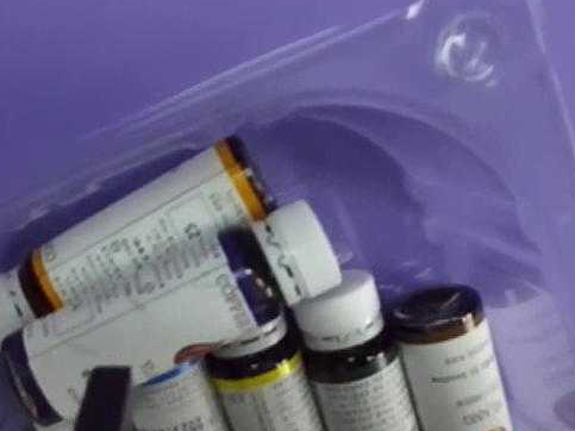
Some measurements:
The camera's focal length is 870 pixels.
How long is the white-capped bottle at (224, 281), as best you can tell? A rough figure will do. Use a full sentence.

At full length, the white-capped bottle at (224, 281) measures close to 8 cm.

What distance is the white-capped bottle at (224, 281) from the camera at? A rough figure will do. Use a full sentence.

The range from the camera to the white-capped bottle at (224, 281) is 19 cm.

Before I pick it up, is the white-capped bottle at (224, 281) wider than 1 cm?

yes

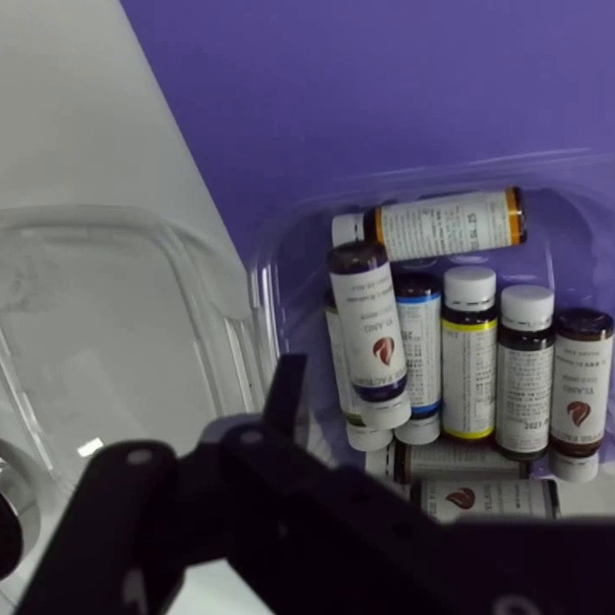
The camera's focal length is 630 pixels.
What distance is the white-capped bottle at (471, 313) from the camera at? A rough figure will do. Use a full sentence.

The range from the camera to the white-capped bottle at (471, 313) is 26 cm.

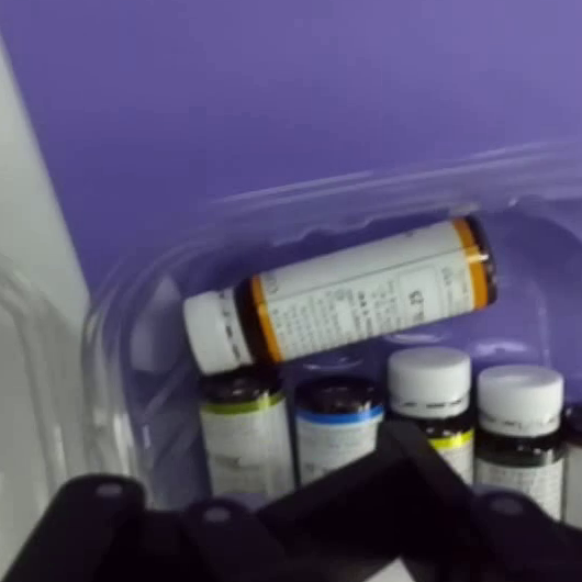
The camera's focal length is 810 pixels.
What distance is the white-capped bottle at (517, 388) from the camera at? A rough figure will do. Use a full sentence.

The range from the camera to the white-capped bottle at (517, 388) is 21 cm.

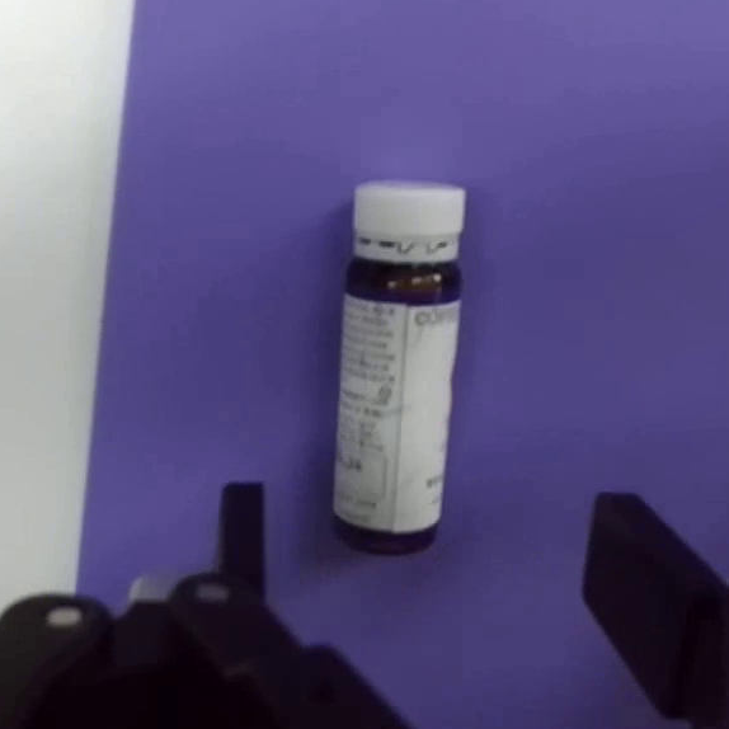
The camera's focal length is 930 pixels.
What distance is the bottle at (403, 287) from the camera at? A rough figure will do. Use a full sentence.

The range from the camera to the bottle at (403, 287) is 18 cm.

